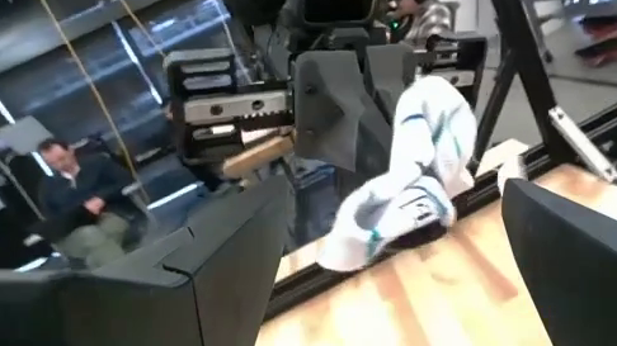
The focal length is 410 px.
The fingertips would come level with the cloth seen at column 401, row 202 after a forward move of 0.011 meters.
